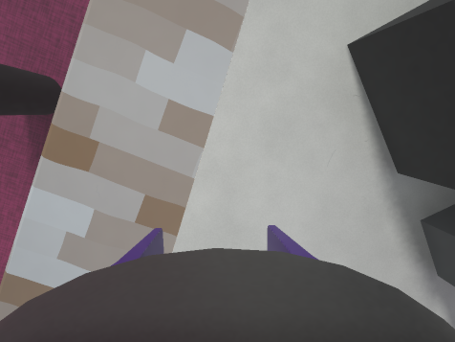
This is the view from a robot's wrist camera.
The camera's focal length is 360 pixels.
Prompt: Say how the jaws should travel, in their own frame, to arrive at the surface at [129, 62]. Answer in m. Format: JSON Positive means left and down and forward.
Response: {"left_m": 0.04, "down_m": -0.08, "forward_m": 0.06}

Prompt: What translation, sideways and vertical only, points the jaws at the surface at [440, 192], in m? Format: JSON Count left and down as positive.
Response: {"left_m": -0.13, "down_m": -0.01}

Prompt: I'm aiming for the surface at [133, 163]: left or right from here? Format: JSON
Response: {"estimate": "left"}

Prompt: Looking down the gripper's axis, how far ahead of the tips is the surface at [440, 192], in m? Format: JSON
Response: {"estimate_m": 0.07}

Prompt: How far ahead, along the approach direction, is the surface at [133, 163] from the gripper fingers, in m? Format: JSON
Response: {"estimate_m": 0.05}

